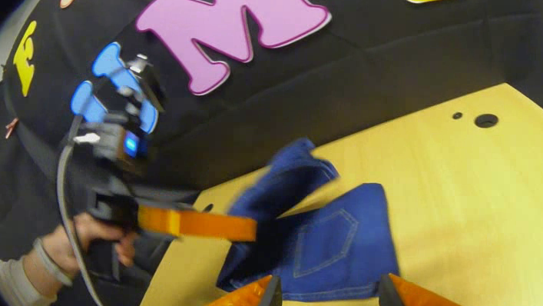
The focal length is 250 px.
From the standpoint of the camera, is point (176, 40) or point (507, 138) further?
point (176, 40)

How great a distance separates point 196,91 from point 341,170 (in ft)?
1.424

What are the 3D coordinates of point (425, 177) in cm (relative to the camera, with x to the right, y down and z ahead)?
(26.6, 4.7, 36.8)

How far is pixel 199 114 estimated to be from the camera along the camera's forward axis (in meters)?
0.667

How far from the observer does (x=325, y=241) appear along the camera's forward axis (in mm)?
360

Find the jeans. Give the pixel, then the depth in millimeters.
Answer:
(328, 246), 348 millimeters

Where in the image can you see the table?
(519,218)

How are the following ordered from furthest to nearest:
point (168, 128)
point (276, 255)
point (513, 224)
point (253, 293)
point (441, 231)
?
point (168, 128) > point (276, 255) > point (441, 231) > point (513, 224) > point (253, 293)

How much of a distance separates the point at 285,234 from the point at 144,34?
0.651 meters

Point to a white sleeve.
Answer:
(16, 284)

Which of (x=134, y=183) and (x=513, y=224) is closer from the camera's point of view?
(x=513, y=224)

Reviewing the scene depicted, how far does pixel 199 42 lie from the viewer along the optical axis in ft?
1.711

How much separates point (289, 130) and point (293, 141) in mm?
42

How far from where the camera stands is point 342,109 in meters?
0.582

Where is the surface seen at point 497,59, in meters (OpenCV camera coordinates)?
(0.511, -0.277, 0.359)

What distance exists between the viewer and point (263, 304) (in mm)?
108

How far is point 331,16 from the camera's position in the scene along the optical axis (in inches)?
16.85

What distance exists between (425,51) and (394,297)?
54.4cm

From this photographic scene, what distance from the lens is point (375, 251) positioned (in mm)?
278

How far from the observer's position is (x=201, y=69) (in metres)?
0.570
